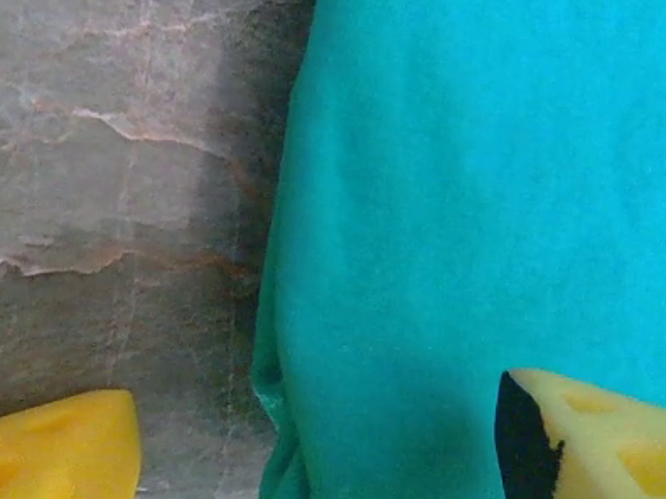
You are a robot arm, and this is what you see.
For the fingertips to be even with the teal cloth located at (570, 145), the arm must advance 0.058 metres.
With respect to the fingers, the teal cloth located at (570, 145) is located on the right.
